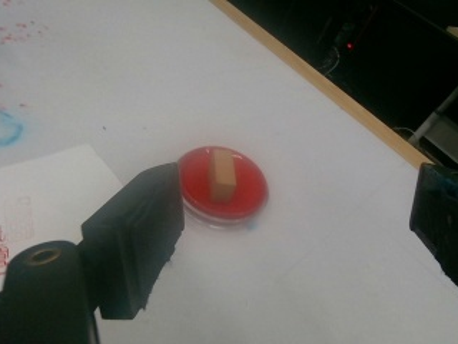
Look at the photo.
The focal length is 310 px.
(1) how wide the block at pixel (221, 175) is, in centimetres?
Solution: 1.8 cm
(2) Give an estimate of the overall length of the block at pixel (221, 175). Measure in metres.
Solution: 0.041 m
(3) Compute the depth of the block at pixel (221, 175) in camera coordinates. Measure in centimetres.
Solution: 22.5 cm
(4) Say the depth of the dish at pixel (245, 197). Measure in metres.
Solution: 0.251 m
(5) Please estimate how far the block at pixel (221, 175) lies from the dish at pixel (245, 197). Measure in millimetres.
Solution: 35 mm
